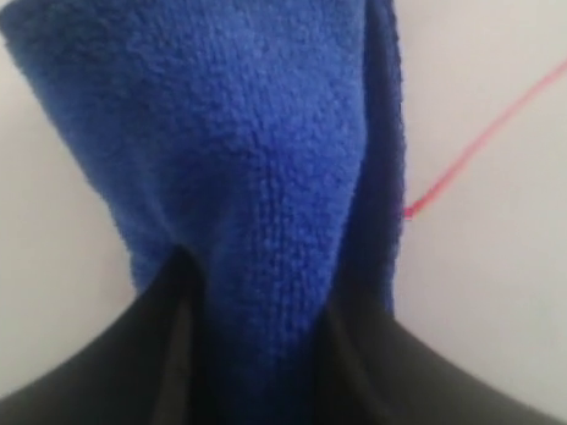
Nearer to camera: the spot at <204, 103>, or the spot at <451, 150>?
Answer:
Between the spot at <204, 103> and the spot at <451, 150>, the one that comes first in depth is the spot at <204, 103>.
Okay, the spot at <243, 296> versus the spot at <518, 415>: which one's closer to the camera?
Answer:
Comparing how far the spot at <243, 296> and the spot at <518, 415> are from the camera, the nearer is the spot at <518, 415>.
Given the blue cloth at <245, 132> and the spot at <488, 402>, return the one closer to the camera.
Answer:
Between the blue cloth at <245, 132> and the spot at <488, 402>, the one more in the foreground is the spot at <488, 402>.
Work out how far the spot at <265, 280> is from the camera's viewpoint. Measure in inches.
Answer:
Looking through the camera, the spot at <265, 280> is about 3.6 inches away.
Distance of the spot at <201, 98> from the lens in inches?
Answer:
The distance from the camera to the spot at <201, 98> is 3.5 inches.
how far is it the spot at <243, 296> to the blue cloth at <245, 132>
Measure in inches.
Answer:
The segment joining the spot at <243, 296> and the blue cloth at <245, 132> has a length of 1.0 inches.
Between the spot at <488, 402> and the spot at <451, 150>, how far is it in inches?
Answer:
The straight-line distance between the spot at <451, 150> and the spot at <488, 402> is 3.2 inches.
